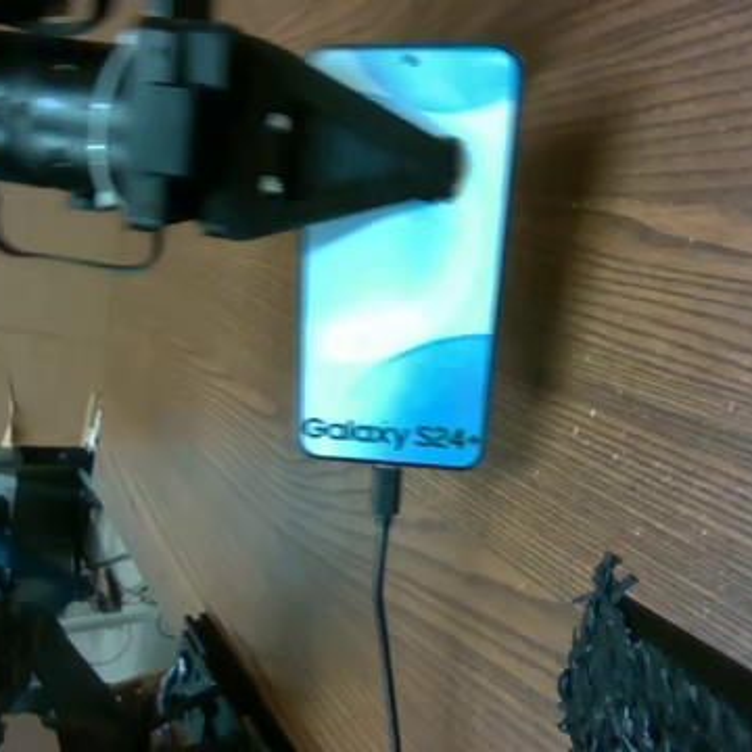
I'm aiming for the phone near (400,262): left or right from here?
The answer is right.
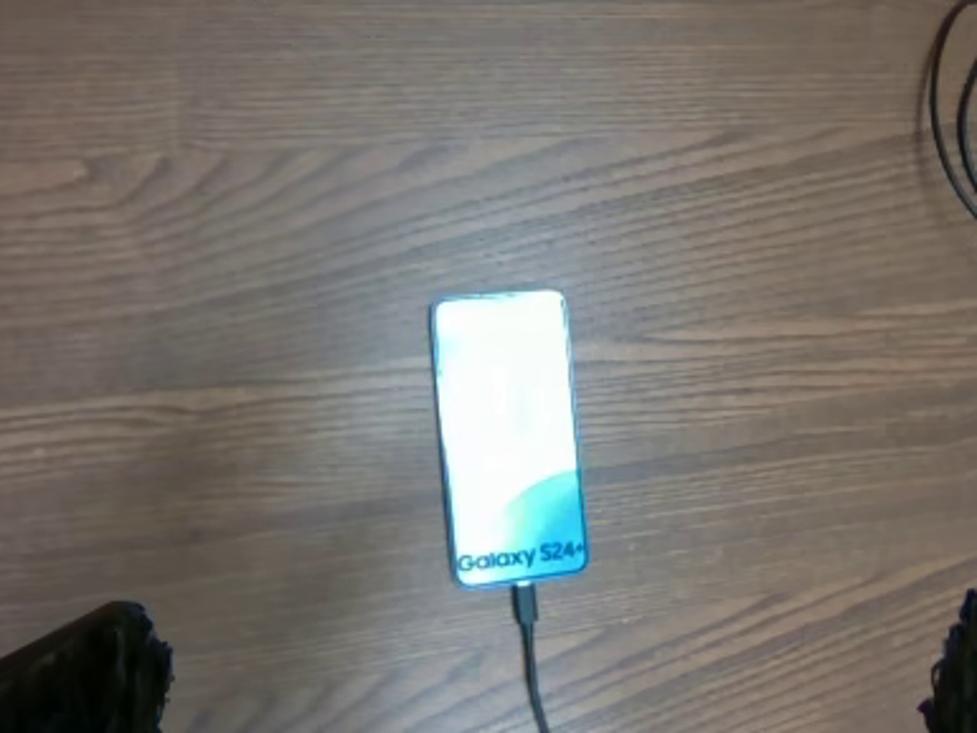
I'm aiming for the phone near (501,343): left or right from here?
The answer is left.
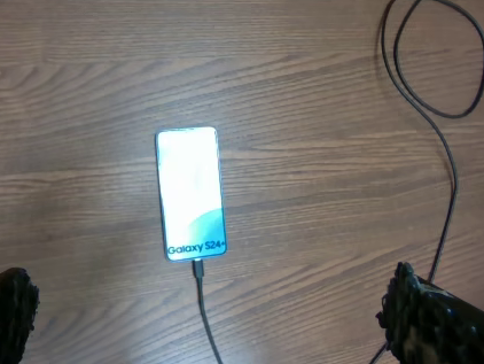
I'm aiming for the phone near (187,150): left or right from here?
The answer is left.
